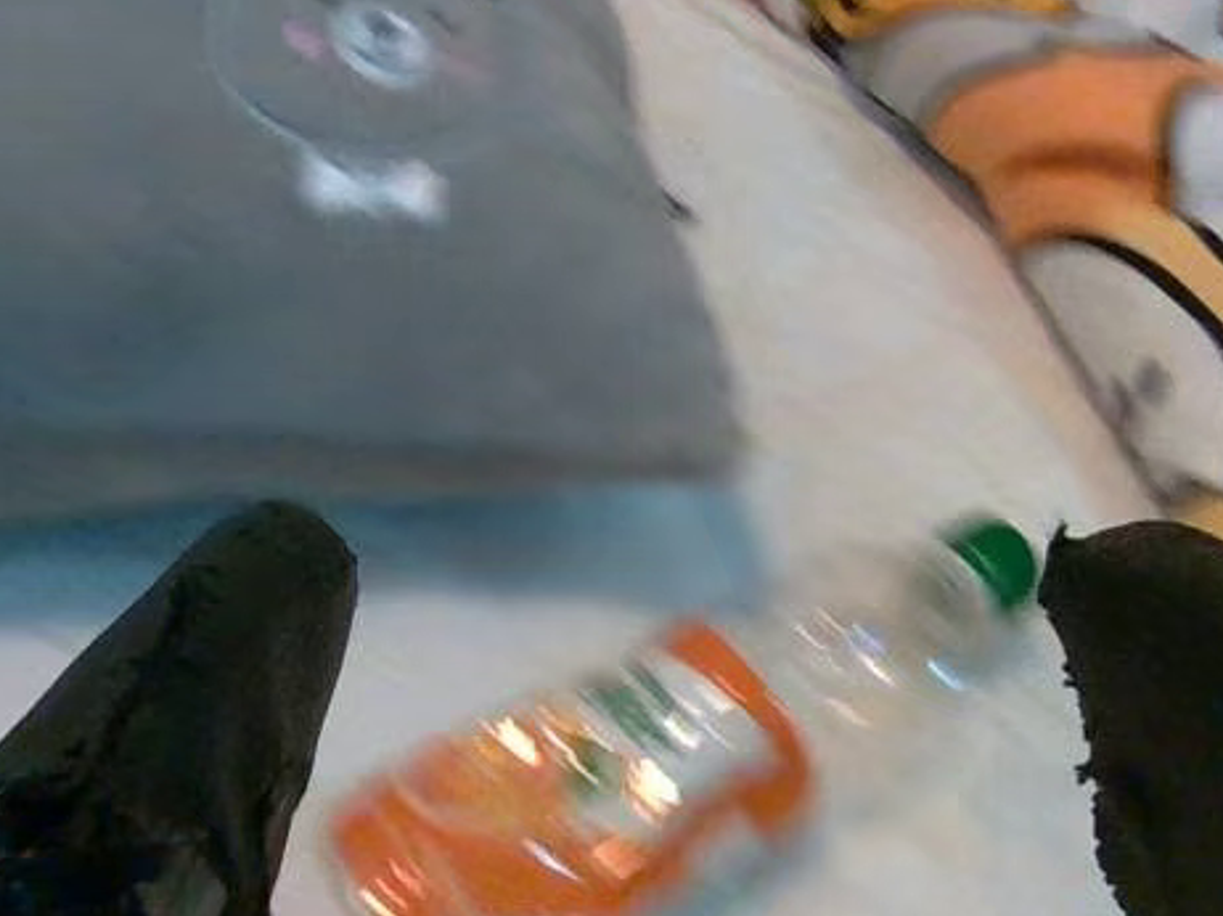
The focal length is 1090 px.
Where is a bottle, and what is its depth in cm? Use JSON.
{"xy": [522, 845], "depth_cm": 21.8}
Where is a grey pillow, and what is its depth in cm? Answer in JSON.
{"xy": [210, 170], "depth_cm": 23.1}
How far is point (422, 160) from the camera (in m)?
0.24
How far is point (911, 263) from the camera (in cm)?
42.3
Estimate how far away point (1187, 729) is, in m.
0.08
